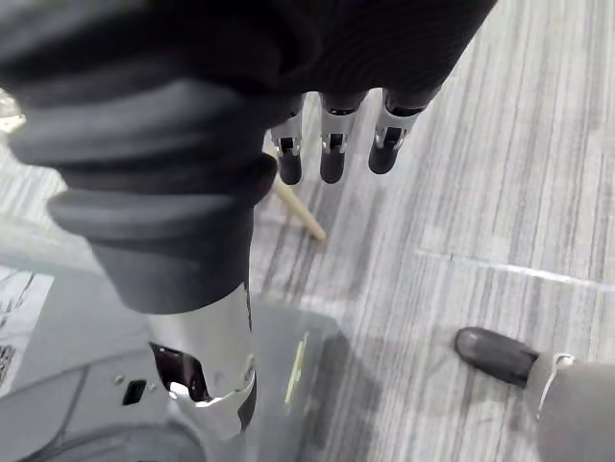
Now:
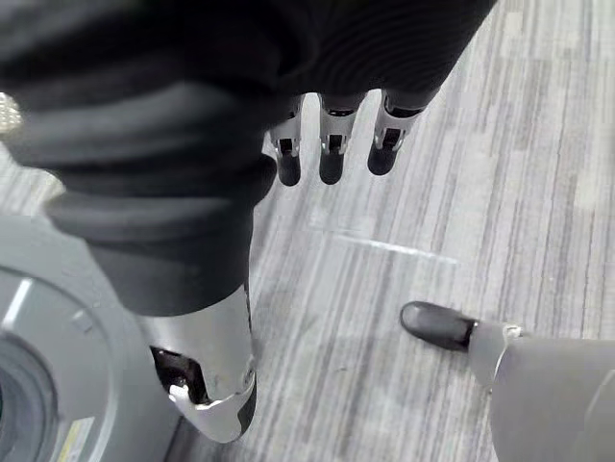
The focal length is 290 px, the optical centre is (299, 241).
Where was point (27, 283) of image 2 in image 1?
hidden
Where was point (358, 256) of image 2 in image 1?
[496, 286]
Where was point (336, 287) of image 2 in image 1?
[471, 322]
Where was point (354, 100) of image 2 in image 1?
on the gripper
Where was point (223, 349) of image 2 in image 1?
on the gripper
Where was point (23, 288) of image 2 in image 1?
hidden
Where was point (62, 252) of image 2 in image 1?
hidden
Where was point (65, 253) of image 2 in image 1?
hidden
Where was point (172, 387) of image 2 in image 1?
on the gripper
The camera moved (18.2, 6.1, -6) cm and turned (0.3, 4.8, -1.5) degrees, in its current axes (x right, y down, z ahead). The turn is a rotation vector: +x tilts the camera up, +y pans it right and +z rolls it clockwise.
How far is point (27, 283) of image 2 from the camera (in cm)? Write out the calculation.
Same point in image 1: hidden, so can't triangulate
Depth by eye ≈ 31.1 cm
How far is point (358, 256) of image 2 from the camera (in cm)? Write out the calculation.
Same point in image 1: (496, 286)
Lens distortion: small
Corrected for the turn = (496, 286) rotated by (-0.3, -4.8, 1.5) degrees = (461, 290)
Parallax in x = 461 − 358 = 103 px
Pixels from centre = 461 − 299 = 162 px
Depth = (focal length × move right − pixels from centre × move ahead) / parallax = (290 × 18.2 − 162 × (-6)) / 103 = (5278 − (-972)) / 103 = 6250 / 103 = 60.7 cm
